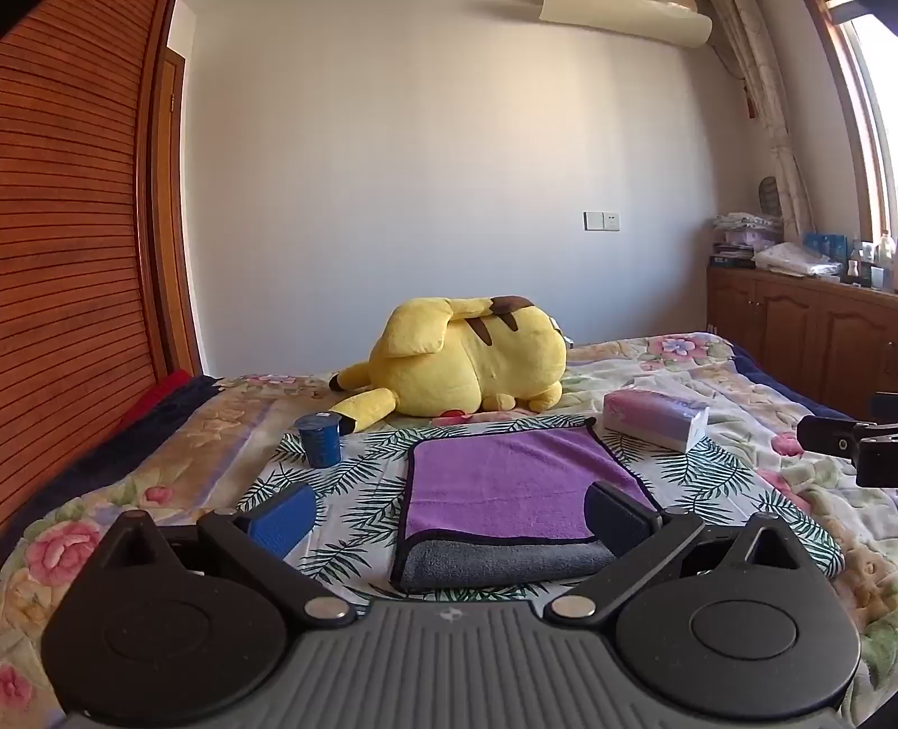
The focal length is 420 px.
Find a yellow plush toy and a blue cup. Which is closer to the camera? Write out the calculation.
Yellow plush toy: at (466, 359), depth ~ 76.0 cm
Blue cup: at (320, 441), depth ~ 54.6 cm
Compare the depths: 54.6 < 76.0
Closer to the camera: blue cup
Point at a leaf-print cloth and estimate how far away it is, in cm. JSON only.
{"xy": [360, 494], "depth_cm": 49.4}
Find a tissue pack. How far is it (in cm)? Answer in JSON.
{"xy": [657, 418], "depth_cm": 54.6}
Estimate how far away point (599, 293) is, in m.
1.731
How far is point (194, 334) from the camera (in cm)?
164.5
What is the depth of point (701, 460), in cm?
49.4
